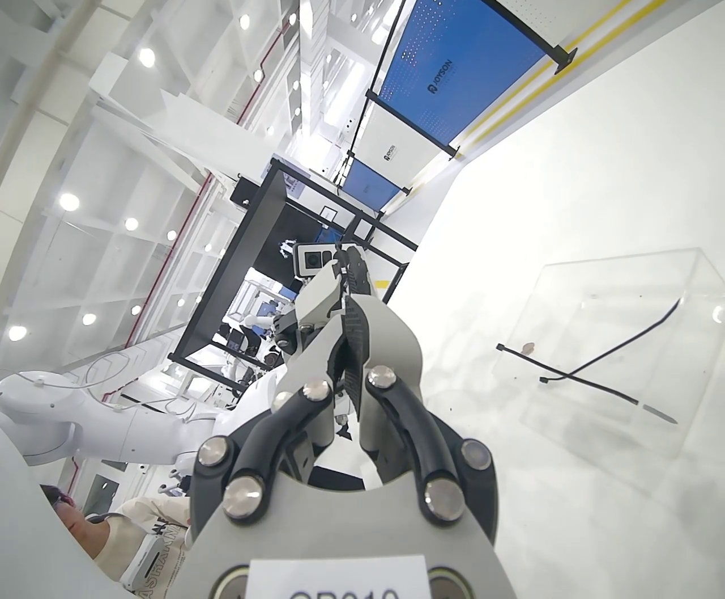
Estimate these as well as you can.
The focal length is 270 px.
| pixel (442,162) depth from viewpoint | 2.23 m |
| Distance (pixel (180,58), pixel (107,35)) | 0.73 m |
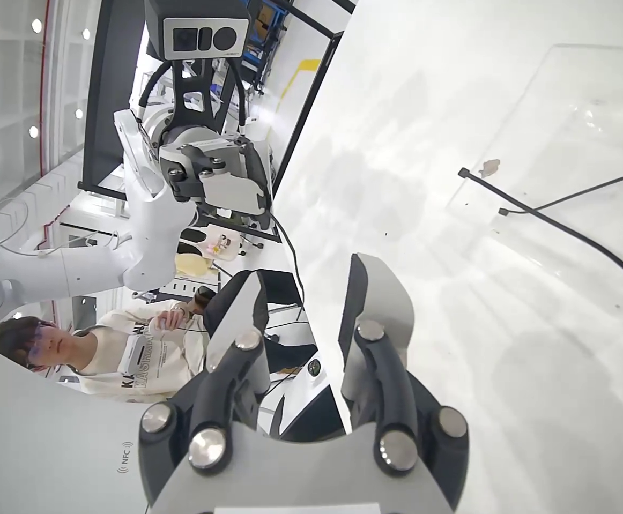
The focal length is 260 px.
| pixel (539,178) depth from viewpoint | 0.15 m |
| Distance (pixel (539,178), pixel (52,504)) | 0.54 m |
